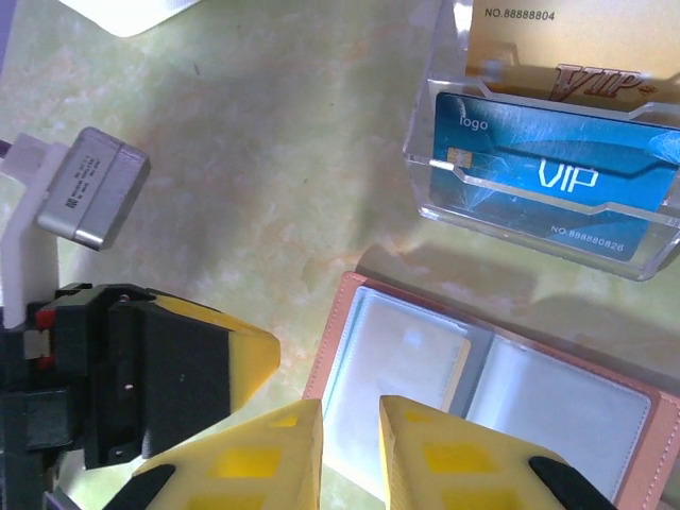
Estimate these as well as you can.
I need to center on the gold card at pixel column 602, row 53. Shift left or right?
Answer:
right
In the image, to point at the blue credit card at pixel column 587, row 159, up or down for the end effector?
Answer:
up
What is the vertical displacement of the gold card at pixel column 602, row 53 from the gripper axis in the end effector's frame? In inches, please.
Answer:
3.0 up
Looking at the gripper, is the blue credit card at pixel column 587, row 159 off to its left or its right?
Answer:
right
